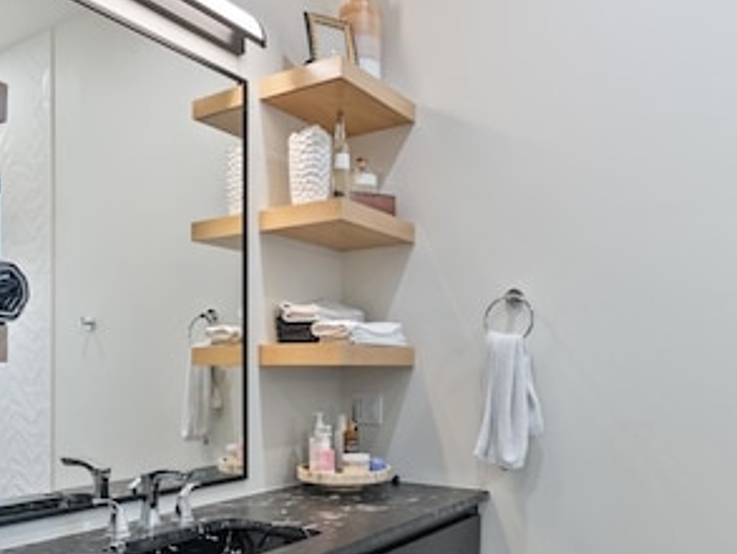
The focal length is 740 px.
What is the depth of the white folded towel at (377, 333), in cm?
238.5
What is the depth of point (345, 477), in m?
2.299
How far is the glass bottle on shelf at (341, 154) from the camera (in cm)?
243.6
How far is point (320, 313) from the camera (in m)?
2.340
